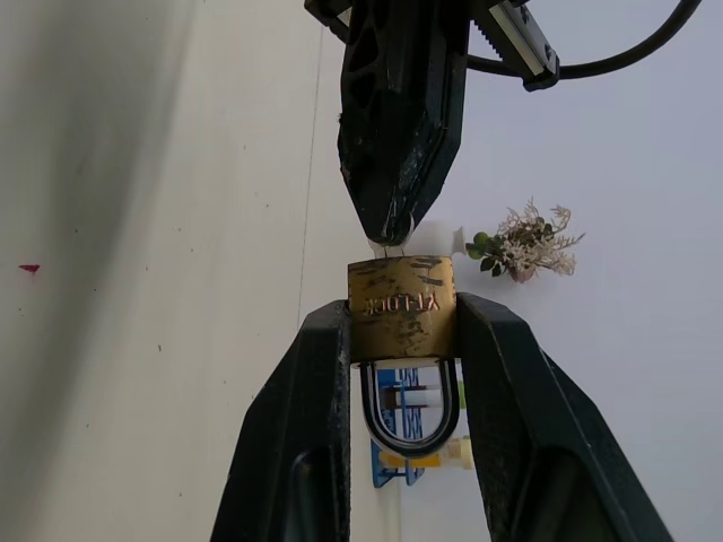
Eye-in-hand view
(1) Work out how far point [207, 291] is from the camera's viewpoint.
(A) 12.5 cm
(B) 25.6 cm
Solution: B
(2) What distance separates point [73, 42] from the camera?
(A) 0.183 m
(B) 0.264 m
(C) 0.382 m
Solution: A
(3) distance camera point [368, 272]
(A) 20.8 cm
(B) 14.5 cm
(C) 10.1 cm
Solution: C
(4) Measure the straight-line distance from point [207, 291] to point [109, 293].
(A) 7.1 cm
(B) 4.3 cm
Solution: A
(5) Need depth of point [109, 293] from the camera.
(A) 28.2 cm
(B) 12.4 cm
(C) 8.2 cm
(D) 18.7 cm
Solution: D
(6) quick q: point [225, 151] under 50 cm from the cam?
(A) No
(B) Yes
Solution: B
